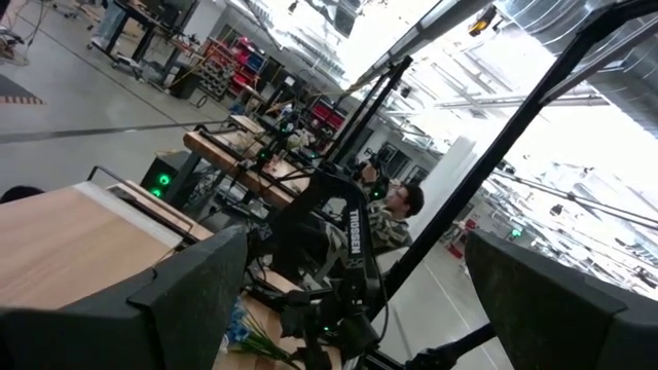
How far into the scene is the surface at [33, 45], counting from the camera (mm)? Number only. 3884
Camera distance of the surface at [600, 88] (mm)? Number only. 2282
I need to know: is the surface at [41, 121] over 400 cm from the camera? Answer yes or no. No
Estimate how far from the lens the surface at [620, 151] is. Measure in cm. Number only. 337.9
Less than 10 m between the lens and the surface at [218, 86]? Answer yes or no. Yes
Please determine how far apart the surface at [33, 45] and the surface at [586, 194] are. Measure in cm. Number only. 689.1
